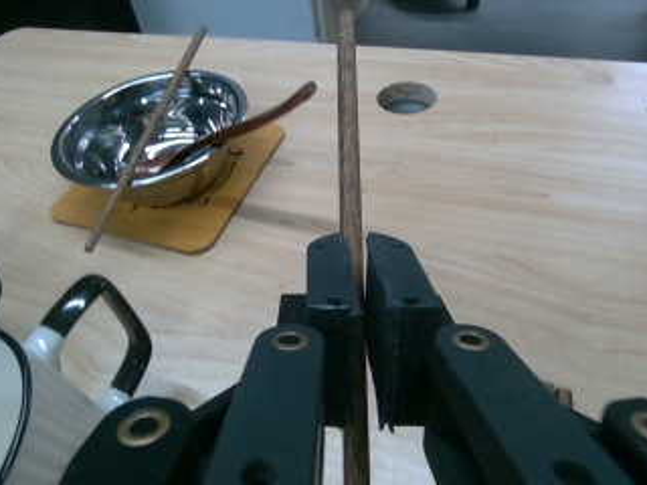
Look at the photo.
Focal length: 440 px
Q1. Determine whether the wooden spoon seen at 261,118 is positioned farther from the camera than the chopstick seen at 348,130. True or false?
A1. true

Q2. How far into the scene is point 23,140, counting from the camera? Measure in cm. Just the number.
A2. 39.5

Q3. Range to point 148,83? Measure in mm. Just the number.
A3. 340

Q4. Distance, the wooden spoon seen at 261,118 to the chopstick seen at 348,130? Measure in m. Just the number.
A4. 0.131

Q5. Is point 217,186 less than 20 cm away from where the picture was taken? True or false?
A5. false

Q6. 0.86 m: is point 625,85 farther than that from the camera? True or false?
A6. false

